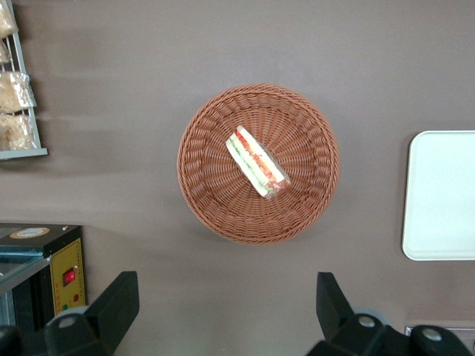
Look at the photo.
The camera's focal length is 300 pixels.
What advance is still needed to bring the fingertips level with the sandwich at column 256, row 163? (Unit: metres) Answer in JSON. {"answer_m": 0.349}
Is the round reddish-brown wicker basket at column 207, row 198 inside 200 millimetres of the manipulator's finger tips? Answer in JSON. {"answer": false}
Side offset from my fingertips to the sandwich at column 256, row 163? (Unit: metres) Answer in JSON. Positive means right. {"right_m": 0.020}
